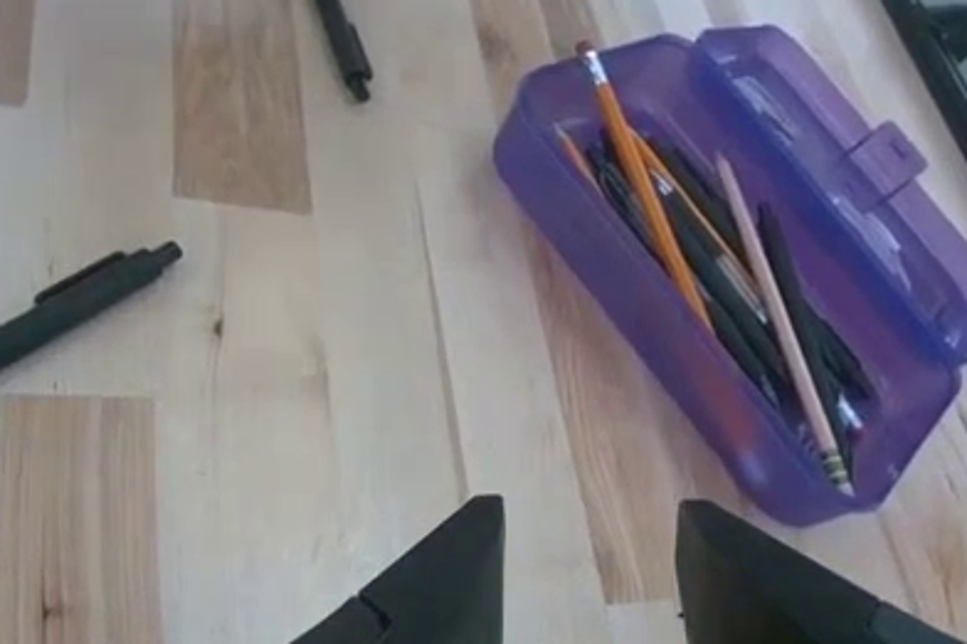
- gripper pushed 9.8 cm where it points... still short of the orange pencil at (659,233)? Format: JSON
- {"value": true}
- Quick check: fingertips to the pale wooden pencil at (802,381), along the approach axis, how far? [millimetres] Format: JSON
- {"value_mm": 229}
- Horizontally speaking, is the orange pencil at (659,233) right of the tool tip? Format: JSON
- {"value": true}
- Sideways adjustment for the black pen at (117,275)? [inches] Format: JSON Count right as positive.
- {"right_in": -5.1}
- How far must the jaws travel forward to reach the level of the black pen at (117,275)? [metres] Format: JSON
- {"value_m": 0.136}
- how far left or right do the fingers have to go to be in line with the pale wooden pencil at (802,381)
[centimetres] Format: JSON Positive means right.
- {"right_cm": 11.2}
